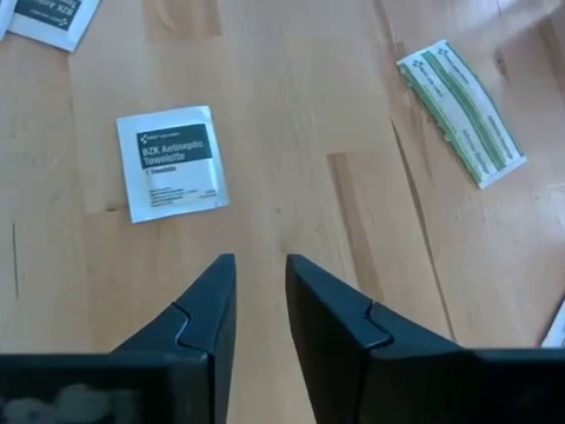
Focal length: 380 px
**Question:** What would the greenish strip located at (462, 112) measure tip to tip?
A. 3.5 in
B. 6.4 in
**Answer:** A

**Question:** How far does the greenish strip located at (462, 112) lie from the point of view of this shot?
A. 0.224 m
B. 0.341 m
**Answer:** A

